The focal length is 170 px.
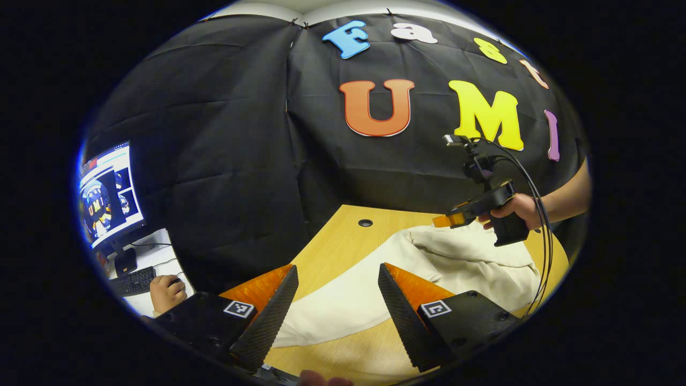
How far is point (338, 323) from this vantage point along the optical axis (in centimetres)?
21.5

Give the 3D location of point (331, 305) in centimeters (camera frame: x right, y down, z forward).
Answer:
(-2.0, 22.9, 25.6)

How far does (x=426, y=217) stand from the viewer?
60.4 centimetres

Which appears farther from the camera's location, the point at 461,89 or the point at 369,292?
the point at 461,89

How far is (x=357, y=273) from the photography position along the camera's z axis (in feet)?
1.13

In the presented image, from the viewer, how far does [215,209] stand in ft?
1.78

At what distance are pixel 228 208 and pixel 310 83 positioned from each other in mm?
696

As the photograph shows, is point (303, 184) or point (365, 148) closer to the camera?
point (365, 148)

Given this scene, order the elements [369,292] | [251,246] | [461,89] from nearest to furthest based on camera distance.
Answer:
[369,292] → [461,89] → [251,246]

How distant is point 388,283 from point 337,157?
0.65 metres

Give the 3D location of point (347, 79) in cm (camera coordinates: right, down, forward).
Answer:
(2.0, -56.9, 57.8)

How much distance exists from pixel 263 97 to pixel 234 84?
6.30 inches

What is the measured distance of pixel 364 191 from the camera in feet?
2.40

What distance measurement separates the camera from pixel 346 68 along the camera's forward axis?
1.824 feet

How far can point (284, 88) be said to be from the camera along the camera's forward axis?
600 millimetres

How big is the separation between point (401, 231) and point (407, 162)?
0.31m

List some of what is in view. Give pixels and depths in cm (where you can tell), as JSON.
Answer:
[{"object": "wooden table", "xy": [343, 241], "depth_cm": 47.9}, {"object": "monitor", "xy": [110, 195]}, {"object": "cream garment", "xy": [370, 289], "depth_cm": 29.3}]

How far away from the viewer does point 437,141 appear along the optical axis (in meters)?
0.54
